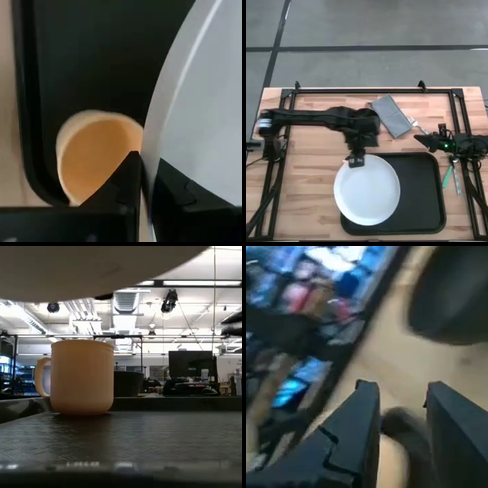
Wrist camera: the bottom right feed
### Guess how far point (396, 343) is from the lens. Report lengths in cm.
It's roughly 55.4 centimetres from the lens.

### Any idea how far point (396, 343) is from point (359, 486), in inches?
Around 19.6 inches.

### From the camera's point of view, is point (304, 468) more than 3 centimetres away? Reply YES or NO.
YES

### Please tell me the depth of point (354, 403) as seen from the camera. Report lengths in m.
Roughly 0.090 metres from the viewpoint.

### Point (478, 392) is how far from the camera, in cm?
I'd estimate 33.2 centimetres.

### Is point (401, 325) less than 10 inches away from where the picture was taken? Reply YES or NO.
NO

